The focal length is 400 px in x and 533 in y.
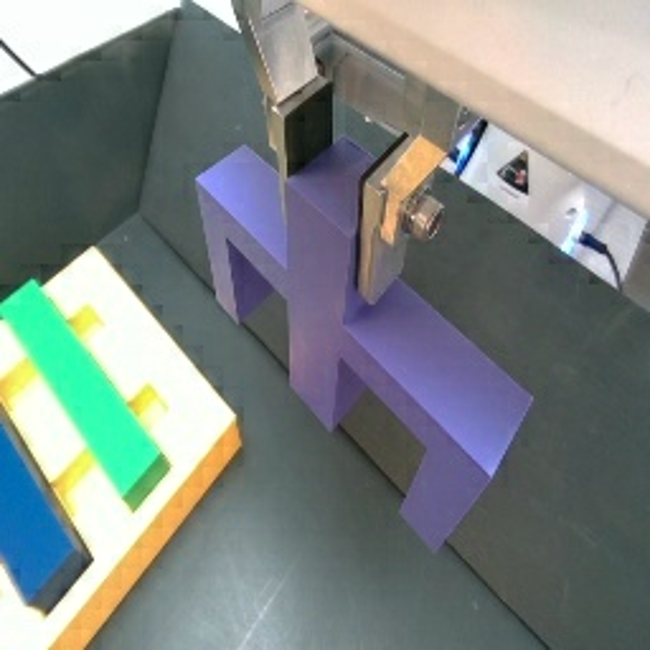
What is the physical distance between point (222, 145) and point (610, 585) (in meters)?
0.47

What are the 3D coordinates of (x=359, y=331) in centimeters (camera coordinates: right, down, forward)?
(1.6, 0.2, 14.9)

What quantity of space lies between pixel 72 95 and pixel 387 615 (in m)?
0.51

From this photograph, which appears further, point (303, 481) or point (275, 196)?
point (303, 481)

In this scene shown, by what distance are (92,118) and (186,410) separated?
0.966 ft

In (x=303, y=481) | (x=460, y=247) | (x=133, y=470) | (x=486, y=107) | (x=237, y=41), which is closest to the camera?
(x=486, y=107)

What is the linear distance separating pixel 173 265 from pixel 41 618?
11.93 inches

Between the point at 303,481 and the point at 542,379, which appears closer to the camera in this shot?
the point at 542,379

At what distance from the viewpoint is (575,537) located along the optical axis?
309mm

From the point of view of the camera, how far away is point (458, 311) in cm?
34.0

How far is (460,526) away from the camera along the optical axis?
0.35m

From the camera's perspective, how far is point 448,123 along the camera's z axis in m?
0.10

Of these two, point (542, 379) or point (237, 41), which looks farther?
point (237, 41)

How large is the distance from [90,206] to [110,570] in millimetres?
336

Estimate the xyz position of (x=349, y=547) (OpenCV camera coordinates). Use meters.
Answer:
(0.028, 0.152, 0.358)

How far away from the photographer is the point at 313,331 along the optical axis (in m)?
0.17

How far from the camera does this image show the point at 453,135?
10.3 centimetres

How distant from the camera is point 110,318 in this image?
0.39 meters

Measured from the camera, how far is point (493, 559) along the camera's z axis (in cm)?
33.8

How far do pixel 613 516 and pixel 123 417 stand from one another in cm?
38.5

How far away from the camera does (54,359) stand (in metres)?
0.34

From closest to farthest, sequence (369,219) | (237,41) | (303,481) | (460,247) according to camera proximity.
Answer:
(369,219) → (460,247) → (303,481) → (237,41)

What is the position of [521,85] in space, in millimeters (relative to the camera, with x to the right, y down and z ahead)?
(33, -29, 64)
